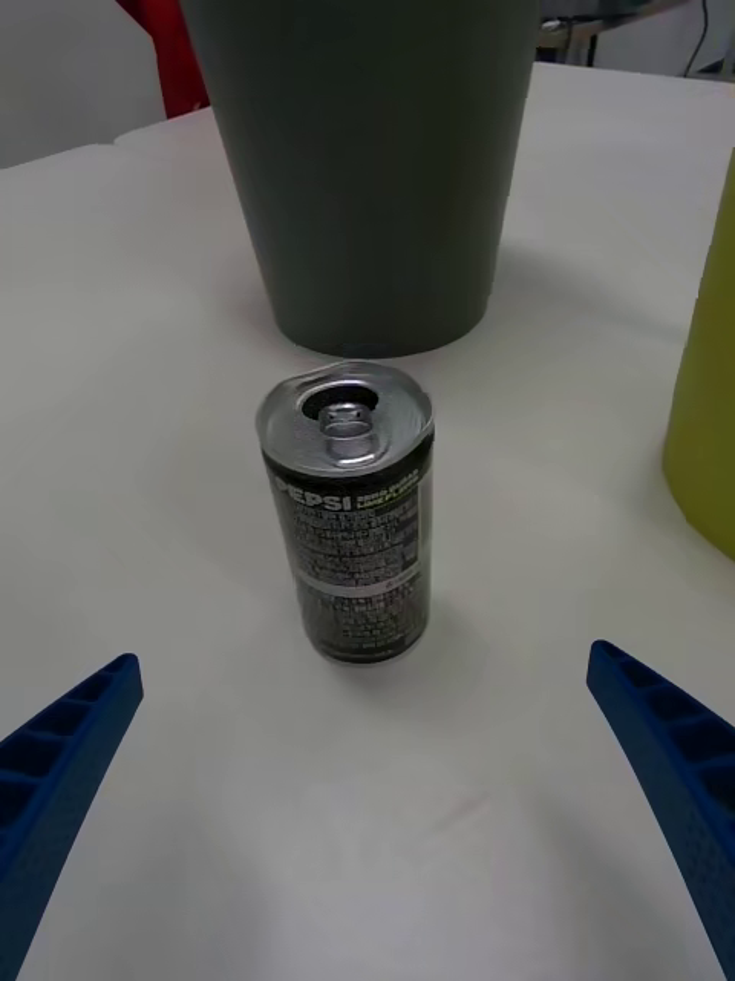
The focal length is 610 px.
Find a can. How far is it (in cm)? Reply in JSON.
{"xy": [348, 506], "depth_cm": 16.5}
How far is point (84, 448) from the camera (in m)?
0.329
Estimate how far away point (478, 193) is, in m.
0.326
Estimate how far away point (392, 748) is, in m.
0.203
